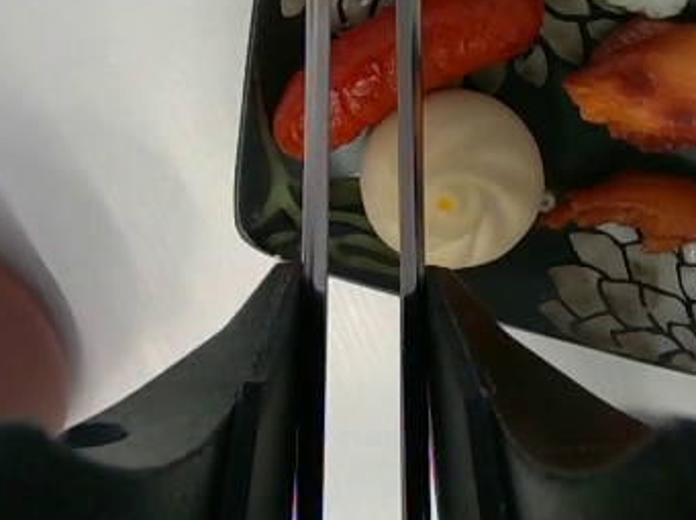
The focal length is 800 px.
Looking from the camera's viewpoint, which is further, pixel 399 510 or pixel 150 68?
pixel 399 510

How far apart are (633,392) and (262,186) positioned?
16.3 centimetres

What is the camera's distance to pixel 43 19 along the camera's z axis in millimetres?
287

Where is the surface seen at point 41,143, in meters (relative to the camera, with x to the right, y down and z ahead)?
(-0.120, -0.046, 0.314)

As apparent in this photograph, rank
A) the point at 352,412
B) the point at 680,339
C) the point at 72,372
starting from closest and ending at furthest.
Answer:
the point at 680,339 → the point at 352,412 → the point at 72,372

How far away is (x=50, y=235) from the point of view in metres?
0.34

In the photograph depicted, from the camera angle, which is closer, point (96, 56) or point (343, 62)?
point (343, 62)

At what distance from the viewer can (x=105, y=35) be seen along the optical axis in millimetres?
285

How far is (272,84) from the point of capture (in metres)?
0.26

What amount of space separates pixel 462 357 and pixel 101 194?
0.824 feet

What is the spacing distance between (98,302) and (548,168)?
0.20 meters

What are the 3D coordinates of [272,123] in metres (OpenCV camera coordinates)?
(-0.025, -0.046, 0.264)

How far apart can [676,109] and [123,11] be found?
18.9 cm

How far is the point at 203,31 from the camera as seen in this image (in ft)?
0.91

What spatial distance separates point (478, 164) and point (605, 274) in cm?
7.2

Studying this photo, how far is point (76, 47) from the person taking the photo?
290 millimetres

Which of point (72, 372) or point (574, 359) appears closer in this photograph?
point (574, 359)

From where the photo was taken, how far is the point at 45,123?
30.9 cm

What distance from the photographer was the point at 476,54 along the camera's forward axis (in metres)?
0.23

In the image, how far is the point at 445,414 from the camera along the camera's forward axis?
0.339ft

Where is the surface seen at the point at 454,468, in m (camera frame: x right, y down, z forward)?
(0.013, 0.024, 0.097)

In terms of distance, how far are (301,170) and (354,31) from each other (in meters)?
0.06

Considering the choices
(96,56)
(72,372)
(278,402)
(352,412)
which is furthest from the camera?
(72,372)
